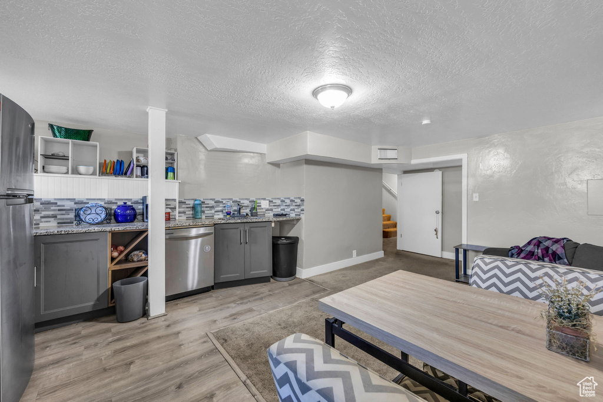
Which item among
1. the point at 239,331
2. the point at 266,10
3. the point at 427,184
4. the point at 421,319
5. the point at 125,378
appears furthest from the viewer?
the point at 427,184

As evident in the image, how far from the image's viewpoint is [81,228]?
2678mm

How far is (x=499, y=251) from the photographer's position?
347cm

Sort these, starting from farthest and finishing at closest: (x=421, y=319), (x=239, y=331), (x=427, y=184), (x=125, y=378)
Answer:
(x=427, y=184) → (x=239, y=331) → (x=125, y=378) → (x=421, y=319)

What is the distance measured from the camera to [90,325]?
8.39 feet

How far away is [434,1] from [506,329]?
1.59 metres

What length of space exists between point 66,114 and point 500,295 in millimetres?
4419

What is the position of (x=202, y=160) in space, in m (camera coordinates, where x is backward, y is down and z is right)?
(-4.03, -0.64, -1.59)

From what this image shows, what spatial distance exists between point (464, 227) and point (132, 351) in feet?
15.5

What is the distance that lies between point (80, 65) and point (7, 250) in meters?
1.37

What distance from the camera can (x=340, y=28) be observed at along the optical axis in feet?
4.88

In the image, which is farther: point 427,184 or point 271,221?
point 427,184

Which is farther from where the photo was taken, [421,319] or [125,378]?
[125,378]

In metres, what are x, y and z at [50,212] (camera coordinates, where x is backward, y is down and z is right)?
(-3.03, 0.14, -3.04)

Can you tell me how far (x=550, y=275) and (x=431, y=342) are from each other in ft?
3.75

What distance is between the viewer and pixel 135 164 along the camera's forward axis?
3.52 m

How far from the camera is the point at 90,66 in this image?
74.7 inches

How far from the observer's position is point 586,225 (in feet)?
10.2

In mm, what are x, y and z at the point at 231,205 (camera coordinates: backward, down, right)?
(-4293, 81, -1198)

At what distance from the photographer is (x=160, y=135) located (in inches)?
109

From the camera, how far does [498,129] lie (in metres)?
3.54

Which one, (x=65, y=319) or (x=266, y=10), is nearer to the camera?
(x=266, y=10)

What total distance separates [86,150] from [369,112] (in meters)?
3.69
